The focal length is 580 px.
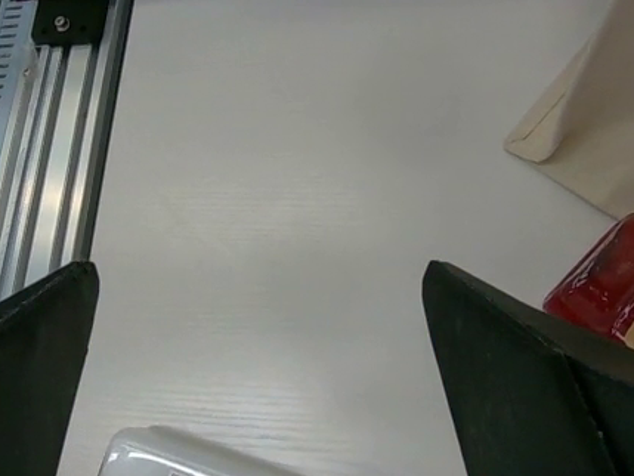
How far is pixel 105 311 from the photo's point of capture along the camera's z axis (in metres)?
0.43

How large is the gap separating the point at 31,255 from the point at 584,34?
461 mm

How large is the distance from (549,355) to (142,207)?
0.40 metres

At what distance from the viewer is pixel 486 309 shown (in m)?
0.11

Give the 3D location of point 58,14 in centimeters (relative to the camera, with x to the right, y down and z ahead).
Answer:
(-24.0, -20.8, 50.4)

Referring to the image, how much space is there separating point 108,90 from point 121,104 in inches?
1.02

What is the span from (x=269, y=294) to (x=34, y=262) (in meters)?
0.20

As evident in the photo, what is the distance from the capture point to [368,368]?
0.40m

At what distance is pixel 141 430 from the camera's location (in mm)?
375

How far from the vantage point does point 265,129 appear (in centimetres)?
45.3

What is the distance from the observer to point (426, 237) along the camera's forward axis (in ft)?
1.35

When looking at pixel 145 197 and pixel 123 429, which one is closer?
pixel 123 429

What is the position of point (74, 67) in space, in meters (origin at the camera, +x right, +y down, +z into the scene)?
(-0.219, -0.154, 0.496)

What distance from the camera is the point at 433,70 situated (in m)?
0.45

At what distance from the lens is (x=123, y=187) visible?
17.97 inches

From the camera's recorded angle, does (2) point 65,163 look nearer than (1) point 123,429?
No

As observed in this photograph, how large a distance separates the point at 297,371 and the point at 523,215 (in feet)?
0.62

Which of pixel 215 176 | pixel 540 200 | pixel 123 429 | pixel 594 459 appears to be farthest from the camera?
pixel 215 176

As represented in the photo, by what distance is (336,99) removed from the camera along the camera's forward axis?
1.479 ft

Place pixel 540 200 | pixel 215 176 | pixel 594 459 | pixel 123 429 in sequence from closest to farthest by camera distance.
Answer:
pixel 594 459 → pixel 123 429 → pixel 540 200 → pixel 215 176

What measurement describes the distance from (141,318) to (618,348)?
14.82 inches

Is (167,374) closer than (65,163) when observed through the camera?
Yes

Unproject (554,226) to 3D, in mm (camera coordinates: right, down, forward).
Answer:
(159, -8, 404)
